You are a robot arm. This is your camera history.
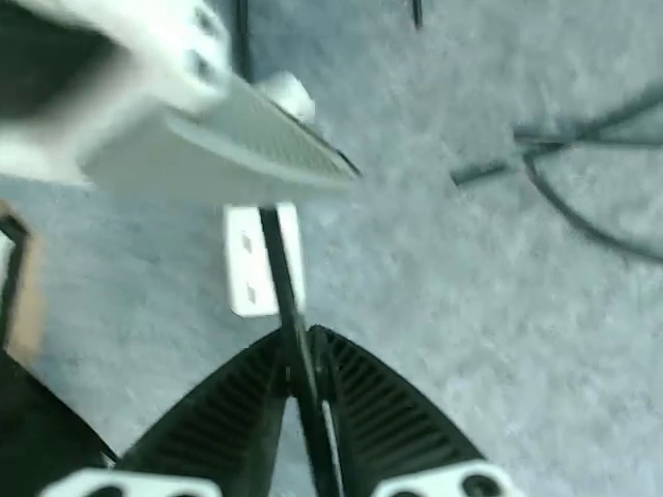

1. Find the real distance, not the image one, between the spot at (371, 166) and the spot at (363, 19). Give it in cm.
~5.9 centimeters
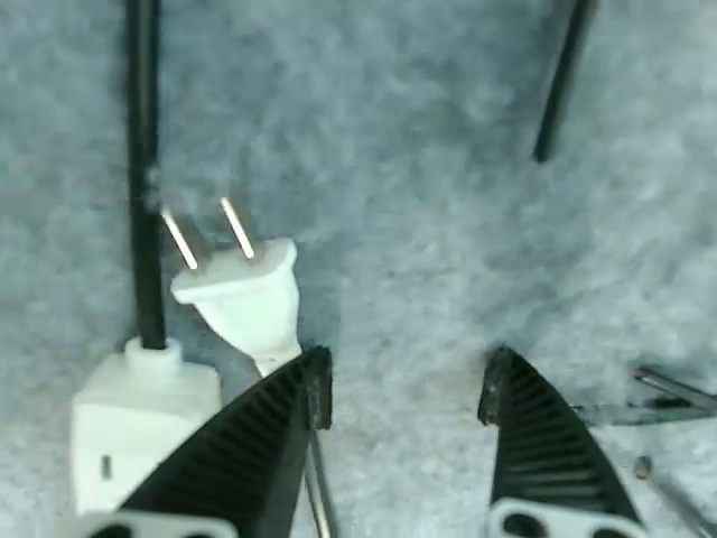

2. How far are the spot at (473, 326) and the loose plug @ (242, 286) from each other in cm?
~5.1 centimeters
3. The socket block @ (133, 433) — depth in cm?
Its depth is about 11.6 centimeters.
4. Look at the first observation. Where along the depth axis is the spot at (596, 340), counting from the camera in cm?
It's about 22.5 centimeters away.
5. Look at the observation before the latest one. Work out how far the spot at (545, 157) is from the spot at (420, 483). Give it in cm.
It comes to 16.9 centimeters.
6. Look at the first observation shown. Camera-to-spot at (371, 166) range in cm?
It's 20.4 centimeters away.
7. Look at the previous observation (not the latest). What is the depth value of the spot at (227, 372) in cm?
Depth: 10.8 centimeters.
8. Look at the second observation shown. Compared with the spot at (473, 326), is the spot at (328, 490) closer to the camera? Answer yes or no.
no
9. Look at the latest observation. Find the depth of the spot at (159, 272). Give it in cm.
Roughly 10.8 centimeters from the viewpoint.
